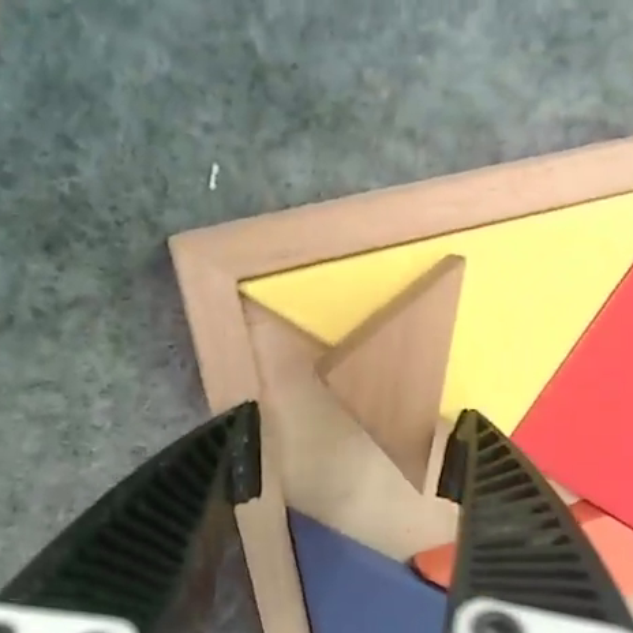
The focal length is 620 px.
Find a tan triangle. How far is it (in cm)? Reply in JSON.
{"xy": [382, 371], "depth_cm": 12.7}
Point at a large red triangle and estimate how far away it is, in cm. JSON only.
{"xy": [607, 430], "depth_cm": 15.0}
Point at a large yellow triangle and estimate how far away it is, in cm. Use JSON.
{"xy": [543, 272], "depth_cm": 13.5}
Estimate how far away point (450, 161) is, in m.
0.13
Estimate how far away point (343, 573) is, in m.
0.14
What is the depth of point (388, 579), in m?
0.15
